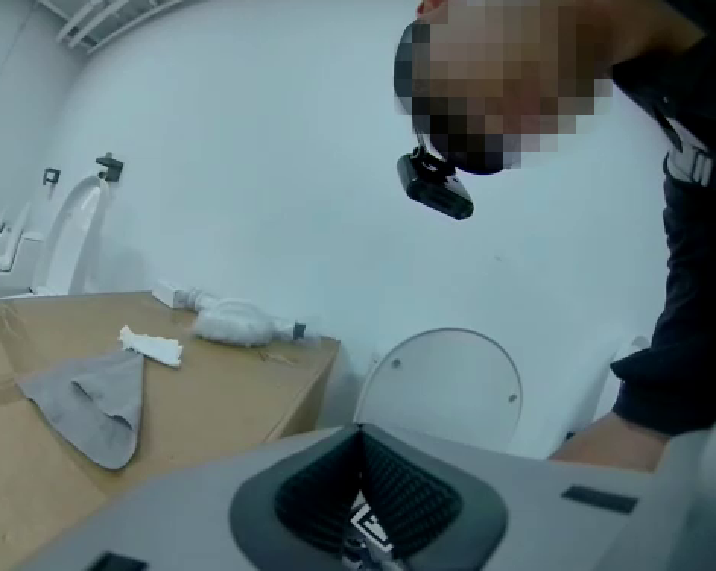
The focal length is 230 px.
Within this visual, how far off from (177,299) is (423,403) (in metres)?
0.640

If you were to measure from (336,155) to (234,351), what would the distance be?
608 millimetres

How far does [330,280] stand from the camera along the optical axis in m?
0.649

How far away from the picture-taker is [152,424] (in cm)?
16.6

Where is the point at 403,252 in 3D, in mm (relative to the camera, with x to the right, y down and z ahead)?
(126, -92, 634)

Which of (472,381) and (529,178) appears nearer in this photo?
(472,381)

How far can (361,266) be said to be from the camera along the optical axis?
0.643 meters

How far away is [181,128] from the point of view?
72.2 cm

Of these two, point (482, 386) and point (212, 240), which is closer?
point (482, 386)

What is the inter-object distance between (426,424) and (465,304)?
356 mm

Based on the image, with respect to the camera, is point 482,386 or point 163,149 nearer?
point 482,386

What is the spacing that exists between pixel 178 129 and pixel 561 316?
157.8 cm

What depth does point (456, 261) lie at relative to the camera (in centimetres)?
62.2

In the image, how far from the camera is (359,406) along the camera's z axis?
0.411 metres

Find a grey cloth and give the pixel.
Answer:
[96, 404]

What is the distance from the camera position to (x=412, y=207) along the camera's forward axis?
636 mm

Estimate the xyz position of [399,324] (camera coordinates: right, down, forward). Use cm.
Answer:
(11.5, 10.8, 63.1)

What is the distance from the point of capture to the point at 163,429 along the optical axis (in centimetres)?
16.8
